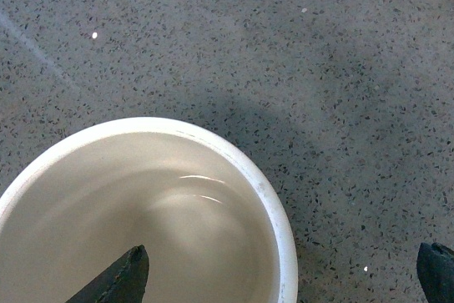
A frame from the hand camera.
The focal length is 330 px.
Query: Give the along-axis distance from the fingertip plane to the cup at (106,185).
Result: about 3.6 centimetres
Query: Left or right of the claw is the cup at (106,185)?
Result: left
